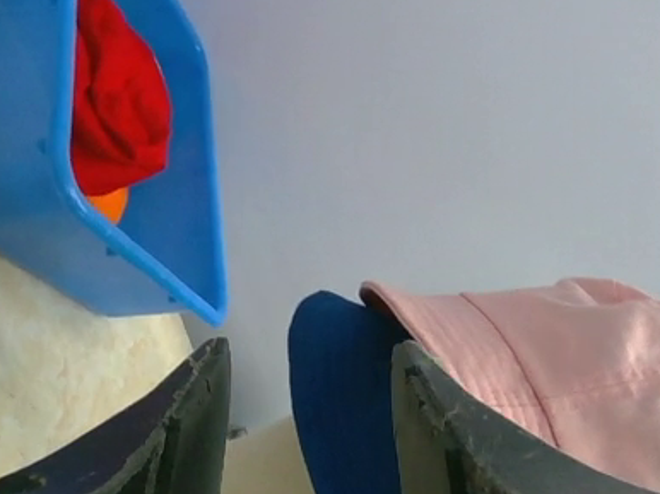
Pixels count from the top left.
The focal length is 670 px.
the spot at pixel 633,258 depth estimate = 89.7 cm
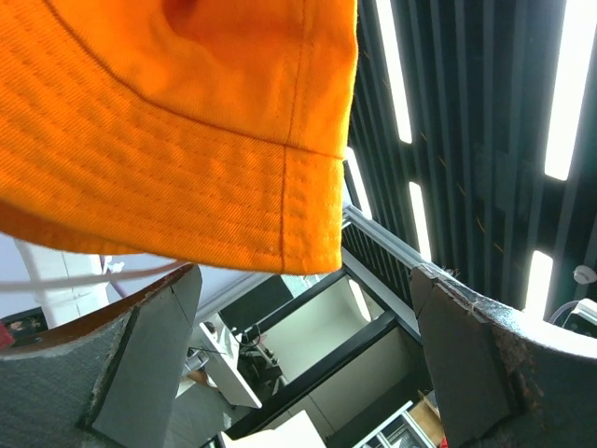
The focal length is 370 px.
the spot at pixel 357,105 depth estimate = 308.8 cm
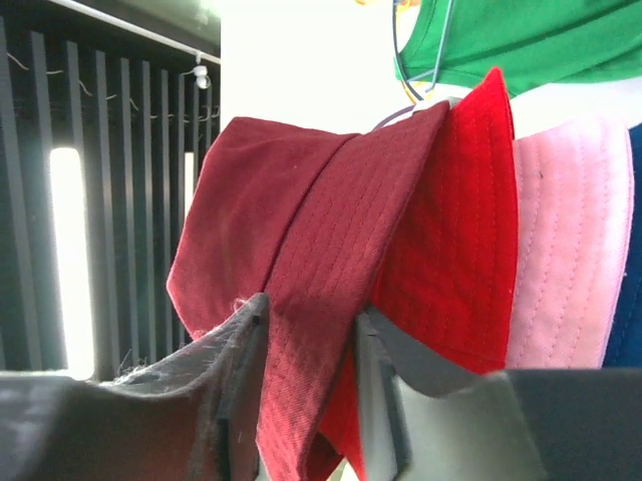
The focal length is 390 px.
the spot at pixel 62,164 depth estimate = 170.3 cm
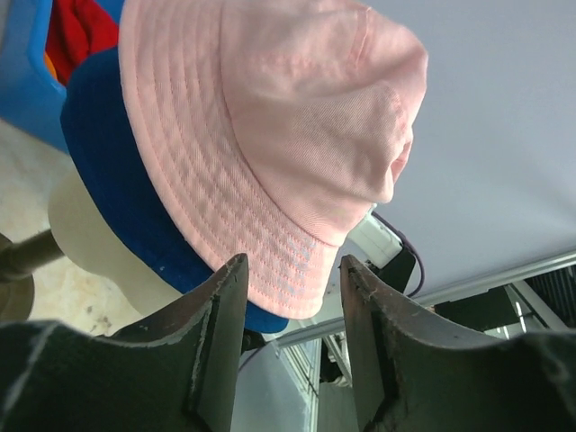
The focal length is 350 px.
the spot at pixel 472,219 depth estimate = 89.4 cm
